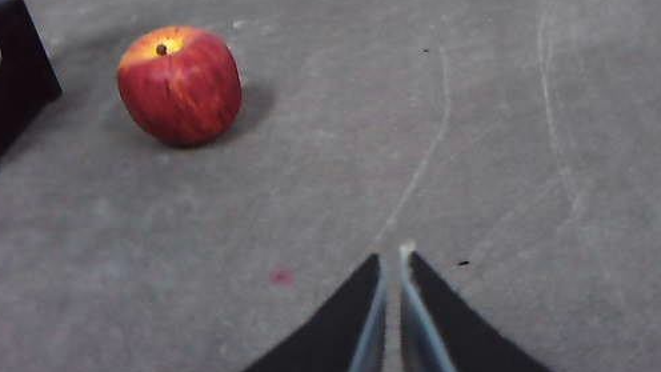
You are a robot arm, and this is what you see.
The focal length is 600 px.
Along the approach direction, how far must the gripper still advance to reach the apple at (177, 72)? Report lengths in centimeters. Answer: 23.6 cm.
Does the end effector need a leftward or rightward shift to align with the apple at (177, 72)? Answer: Left.
